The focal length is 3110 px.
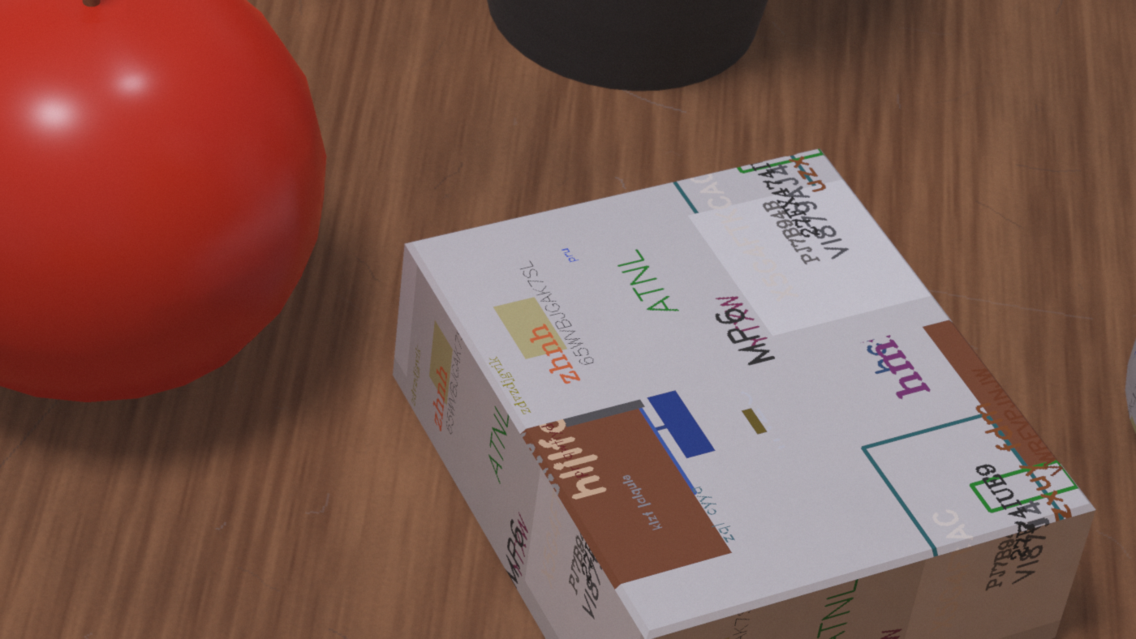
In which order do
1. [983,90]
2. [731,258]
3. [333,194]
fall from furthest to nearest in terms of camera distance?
[983,90], [333,194], [731,258]

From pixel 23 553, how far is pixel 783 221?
0.124m

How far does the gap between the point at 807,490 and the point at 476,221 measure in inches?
3.92

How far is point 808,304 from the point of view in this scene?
0.459 m

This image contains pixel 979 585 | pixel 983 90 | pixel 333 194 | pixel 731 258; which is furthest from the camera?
pixel 983 90

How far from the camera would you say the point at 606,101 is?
53.5cm

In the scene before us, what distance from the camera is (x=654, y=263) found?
0.462m

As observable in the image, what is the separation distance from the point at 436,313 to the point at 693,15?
0.315 feet

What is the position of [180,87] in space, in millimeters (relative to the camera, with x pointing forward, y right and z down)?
(432, -54, -32)

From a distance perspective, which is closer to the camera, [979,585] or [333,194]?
[979,585]

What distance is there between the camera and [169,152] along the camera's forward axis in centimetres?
42.9

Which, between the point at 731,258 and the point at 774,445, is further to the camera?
the point at 731,258

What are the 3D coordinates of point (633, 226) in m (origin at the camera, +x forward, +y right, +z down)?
(0.467, 0.010, -0.014)

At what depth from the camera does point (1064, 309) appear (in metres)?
0.508

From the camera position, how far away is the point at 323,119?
0.523 m

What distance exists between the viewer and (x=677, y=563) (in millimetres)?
418

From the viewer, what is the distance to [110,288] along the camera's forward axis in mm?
431

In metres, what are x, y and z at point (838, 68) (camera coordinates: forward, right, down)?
(0.548, 0.048, -0.044)

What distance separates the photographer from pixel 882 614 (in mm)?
429

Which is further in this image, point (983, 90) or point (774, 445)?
point (983, 90)

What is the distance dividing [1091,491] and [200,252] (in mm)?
144

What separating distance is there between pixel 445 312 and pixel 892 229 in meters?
0.099

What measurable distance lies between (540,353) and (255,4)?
0.126 m
